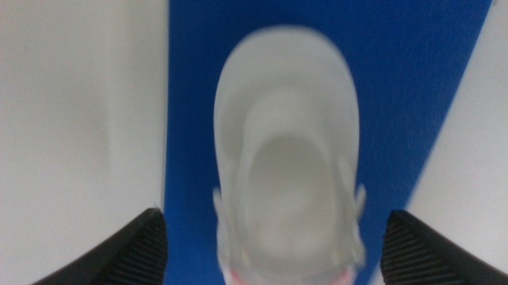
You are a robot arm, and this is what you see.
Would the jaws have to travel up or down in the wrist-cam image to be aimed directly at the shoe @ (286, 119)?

up

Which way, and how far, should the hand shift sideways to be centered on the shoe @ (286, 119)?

right by 0.6 cm

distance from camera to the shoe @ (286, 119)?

about 13.2 cm

